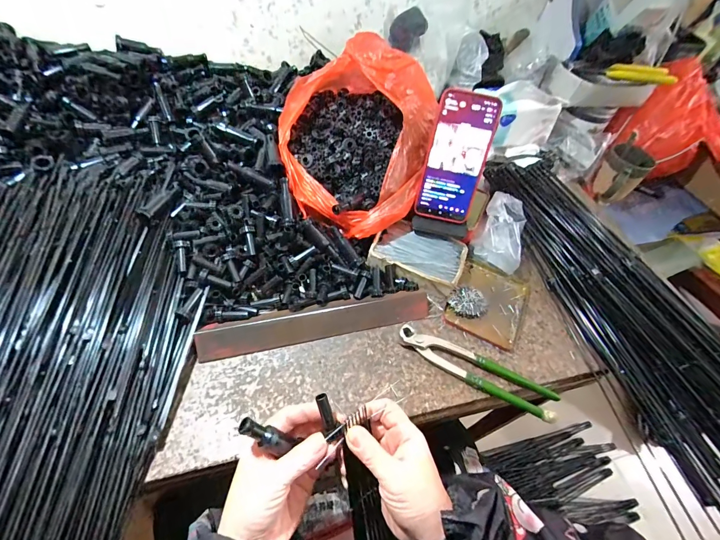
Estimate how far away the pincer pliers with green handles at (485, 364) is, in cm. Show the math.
Opposite edges: (399, 335), (554, 413)
Actual span parallel to the image plane ≈ 20.9 cm
Apparent span = sqrt((554 - 399)^2 + (413 - 335)^2) = 174 px
Focal length ≈ 340 px
Distance from the camera = focal length * actual span / apparent span = 340 * 20.9 / 174 = 40.8 cm
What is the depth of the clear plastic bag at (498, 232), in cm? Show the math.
Opposite edges: (519, 200), (490, 265)
Actual span parallel to the image plane ≈ 11.0 cm
Apparent span = sqrt((519 - 490)^2 + (265 - 200)^2) = 71 px
Distance from the camera = focal length * actual span / apparent span = 340 * 11.0 / 71 = 52.7 cm
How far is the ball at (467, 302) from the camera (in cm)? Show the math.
Opposite edges: (446, 303), (487, 303)
Actual span parallel to the image plane ≈ 5.7 cm
Apparent span = 487 - 446 = 41 px
Distance from the camera = focal length * actual span / apparent span = 340 * 5.7 / 41 = 47.3 cm
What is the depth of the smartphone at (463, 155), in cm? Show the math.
Opposite edges: (472, 90), (441, 220)
Actual span parallel to the image plane ≈ 18.0 cm
Apparent span = sqrt((472 - 441)^2 + (220 - 90)^2) = 134 px
Distance from the camera = focal length * actual span / apparent span = 340 * 18.0 / 134 = 45.7 cm
